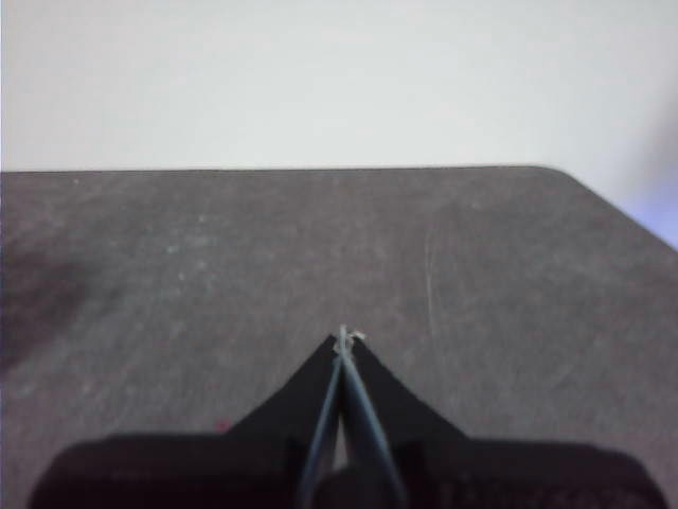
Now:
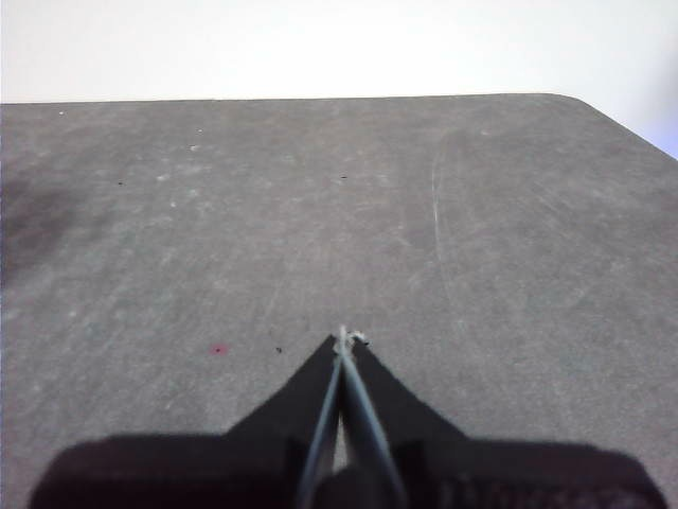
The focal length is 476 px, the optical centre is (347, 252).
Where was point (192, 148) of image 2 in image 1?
[200, 219]
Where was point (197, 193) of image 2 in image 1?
[204, 265]
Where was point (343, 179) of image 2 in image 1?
[342, 251]
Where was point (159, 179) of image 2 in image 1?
[169, 251]
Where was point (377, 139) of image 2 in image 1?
[374, 211]
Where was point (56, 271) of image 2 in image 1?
[71, 345]
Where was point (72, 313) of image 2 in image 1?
[86, 388]
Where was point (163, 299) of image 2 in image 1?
[171, 374]
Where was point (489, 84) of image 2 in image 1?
[480, 157]
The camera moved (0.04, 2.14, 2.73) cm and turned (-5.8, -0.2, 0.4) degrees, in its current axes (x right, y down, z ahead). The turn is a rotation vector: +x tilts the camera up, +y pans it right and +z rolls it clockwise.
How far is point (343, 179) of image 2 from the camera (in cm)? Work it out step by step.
Same point in image 1: (342, 251)
Lens distortion: small
With the camera's turn undone = (342, 251) rotated by (5.8, 0.2, -0.4) degrees = (343, 203)
Disparity in y = 203 − 179 = 24 px
Pixels from centre = 203 − 252 = -49 px
Depth = (focal length × move down − pixels from centre × move ahead) / disparity = (476 × 2.14 − (-49) × 2.73) / 24 = (1018.64 − (-133.77)) / 24 = 1152.41 / 24 = 48.0 cm
